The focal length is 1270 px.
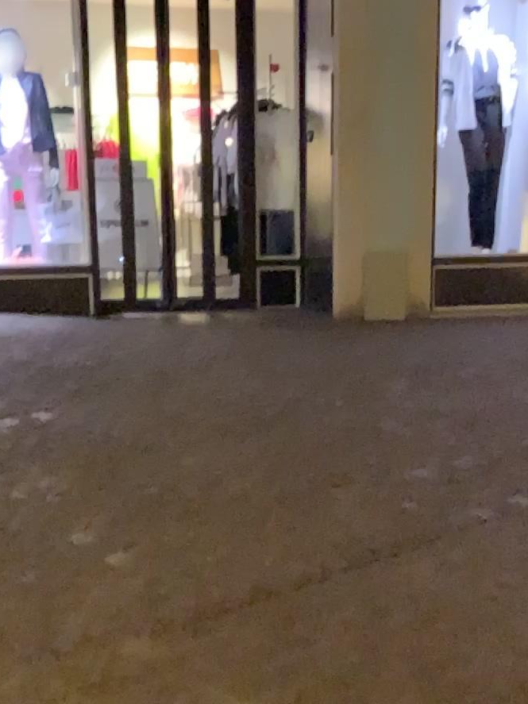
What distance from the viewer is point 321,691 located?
289 centimetres

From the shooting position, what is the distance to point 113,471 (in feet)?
14.3

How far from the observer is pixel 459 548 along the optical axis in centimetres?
379

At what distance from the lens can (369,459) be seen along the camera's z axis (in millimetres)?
4599

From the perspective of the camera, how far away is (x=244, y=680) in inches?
115

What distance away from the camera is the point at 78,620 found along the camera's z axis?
126 inches
